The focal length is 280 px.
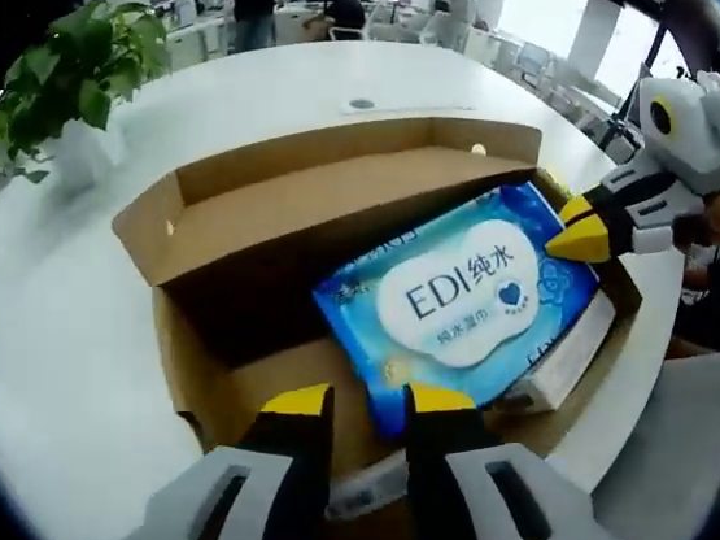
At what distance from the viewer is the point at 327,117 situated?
360 mm

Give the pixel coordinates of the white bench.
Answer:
(61, 344)

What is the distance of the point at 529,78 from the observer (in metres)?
2.926

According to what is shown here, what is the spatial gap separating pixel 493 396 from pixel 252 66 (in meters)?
0.774

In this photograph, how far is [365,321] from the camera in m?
0.149

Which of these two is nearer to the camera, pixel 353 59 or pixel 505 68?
pixel 353 59

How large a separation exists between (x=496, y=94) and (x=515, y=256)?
2.129 ft

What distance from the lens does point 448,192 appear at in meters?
0.163

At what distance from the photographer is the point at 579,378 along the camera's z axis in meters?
0.121

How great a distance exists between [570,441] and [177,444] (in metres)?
0.316

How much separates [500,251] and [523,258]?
1.8cm

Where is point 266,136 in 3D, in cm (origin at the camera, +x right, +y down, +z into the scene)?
(-12.7, -17.7, 32.3)

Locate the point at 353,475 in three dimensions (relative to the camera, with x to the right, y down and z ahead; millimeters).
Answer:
(-5, 118, 126)

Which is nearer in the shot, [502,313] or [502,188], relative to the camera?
[502,313]

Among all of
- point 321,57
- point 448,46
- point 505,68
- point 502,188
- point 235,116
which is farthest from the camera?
point 505,68

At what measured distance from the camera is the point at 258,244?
125mm

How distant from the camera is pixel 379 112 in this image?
15.09 inches

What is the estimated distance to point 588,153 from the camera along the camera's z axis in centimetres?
45.9
